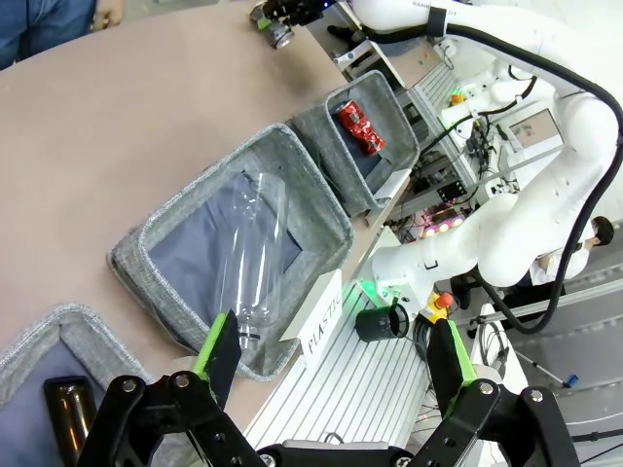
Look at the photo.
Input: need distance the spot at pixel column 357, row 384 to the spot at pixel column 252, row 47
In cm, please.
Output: Approx. 78 centimetres.
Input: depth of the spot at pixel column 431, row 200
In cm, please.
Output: Approx. 198 centimetres.
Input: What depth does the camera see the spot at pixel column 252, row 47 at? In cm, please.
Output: Approx. 65 centimetres.
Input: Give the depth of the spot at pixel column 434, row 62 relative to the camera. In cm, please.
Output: Approx. 206 centimetres.
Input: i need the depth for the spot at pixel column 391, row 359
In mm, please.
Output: Approx. 871 millimetres.
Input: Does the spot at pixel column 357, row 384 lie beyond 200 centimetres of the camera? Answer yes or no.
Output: No.
